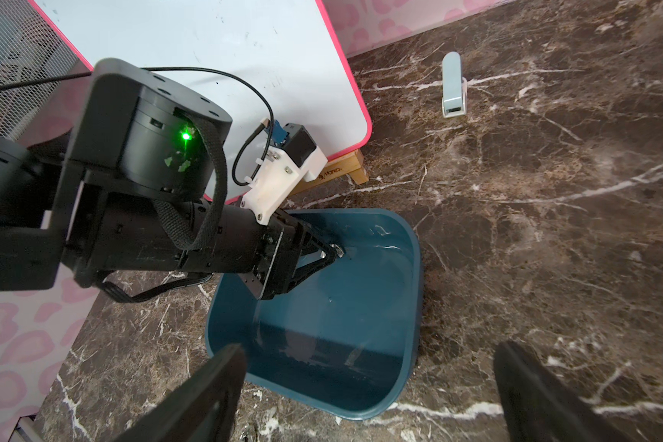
<question>What's the distance from the claw tips to the whiteboard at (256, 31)? Give it in inches. Format: JSON</question>
<answer>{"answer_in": 12}</answer>
<question>What's the distance from the claw tips to the wooden stand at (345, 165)? Give it in inches. Format: JSON</question>
<answer>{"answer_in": 10}</answer>
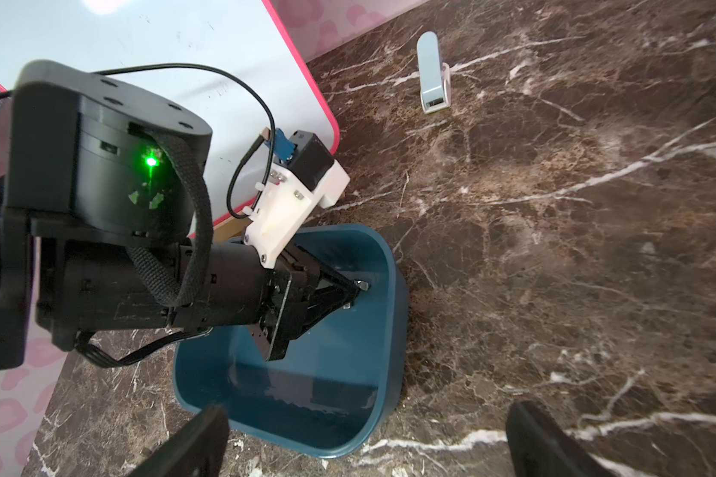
<question>What's the distance from the claw tips to the whiteboard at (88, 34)? Give it in inches. Format: JSON</question>
<answer>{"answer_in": 15}</answer>
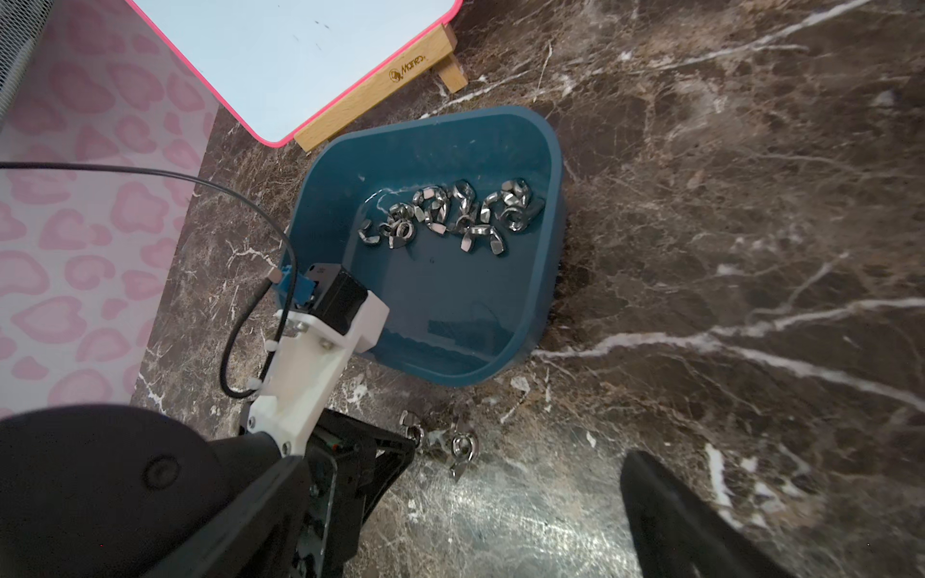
<question>What's the distance from the claw tips to the whiteboard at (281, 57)? Give it in inches. Format: JSON</question>
<answer>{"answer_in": 15}</answer>
